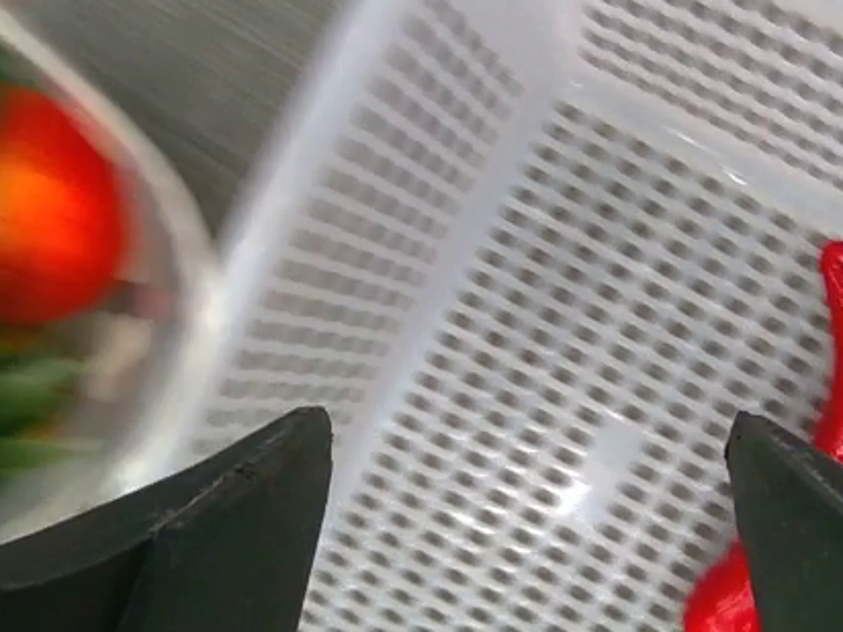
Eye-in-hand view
In the approach direction, what's the distance between the fingertips and the orange-red tomato? No need to be exact. Reply in plain English.
Answer:
Around 99 mm to go.
For the orange-red tomato, what's the left/right correction for the gripper? No need to be exact. Reply in plain English.
Answer:
About 153 mm left.
